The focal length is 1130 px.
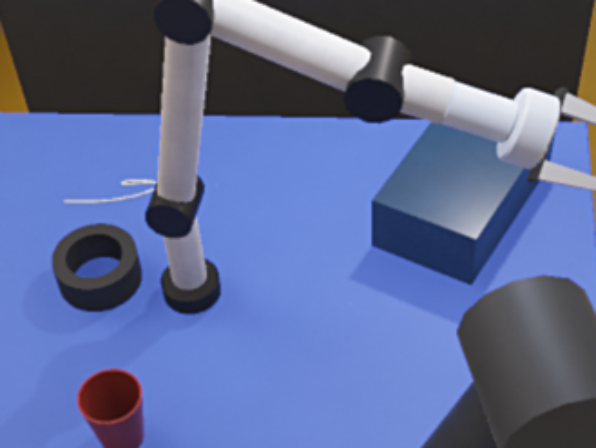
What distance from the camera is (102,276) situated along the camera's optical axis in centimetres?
143.1

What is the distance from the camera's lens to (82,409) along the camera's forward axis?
125.5 cm

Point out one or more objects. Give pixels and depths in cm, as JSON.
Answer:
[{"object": "box", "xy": [450, 202], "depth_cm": 143.0}, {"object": "cup", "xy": [113, 403], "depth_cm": 131.5}]

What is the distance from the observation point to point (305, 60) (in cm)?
111.2

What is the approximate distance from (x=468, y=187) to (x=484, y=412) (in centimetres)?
62.5

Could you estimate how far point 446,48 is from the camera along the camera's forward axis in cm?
179.8

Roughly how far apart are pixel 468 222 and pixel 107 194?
0.52m

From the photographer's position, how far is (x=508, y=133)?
1.13 metres

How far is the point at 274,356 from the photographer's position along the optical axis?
1.39m

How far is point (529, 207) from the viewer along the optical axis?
153.7 cm

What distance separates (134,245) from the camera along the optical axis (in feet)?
4.80

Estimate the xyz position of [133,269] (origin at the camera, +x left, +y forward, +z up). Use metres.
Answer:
(0.213, 1.445, -0.058)

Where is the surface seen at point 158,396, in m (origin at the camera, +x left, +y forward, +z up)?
(0.170, 1.358, -0.210)

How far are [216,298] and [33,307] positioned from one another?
246 millimetres
